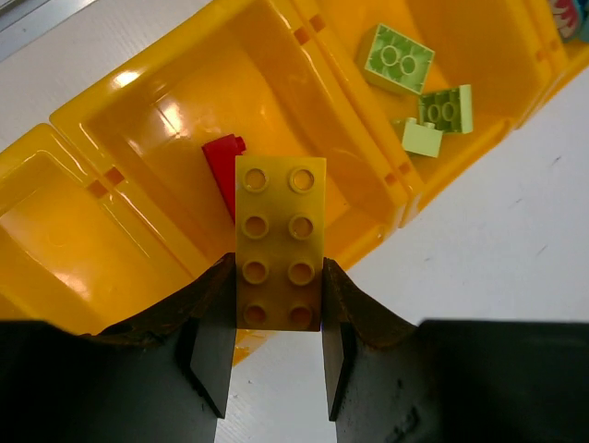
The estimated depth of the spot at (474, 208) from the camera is 323 mm.
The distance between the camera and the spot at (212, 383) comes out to 95 mm.
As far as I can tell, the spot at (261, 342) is 246 mm from the camera.
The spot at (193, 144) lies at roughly 242 mm from the camera.
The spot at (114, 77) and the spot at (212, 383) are 135 mm apart.
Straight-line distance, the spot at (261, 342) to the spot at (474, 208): 220 mm.
